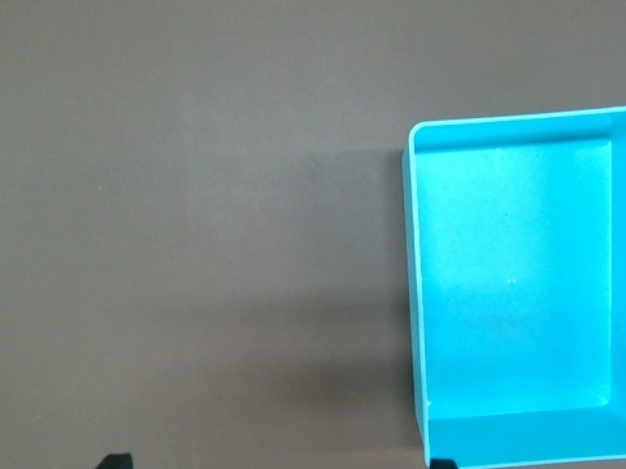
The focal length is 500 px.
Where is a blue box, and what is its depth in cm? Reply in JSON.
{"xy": [547, 220], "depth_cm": 53.6}
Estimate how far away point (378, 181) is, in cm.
53.3
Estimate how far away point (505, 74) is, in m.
0.518
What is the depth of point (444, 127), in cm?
43.2
